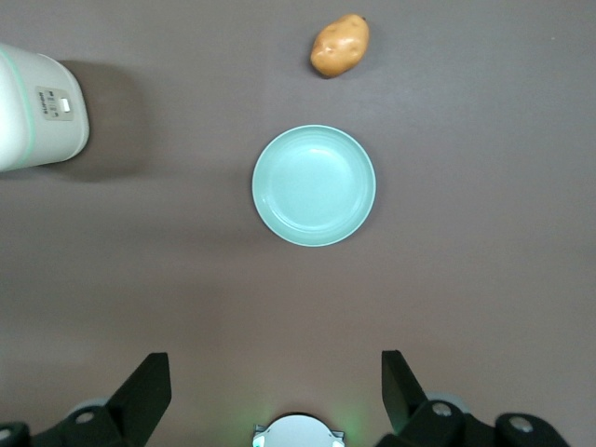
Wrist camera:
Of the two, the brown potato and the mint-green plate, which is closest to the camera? The brown potato
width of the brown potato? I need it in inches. 3.6 in
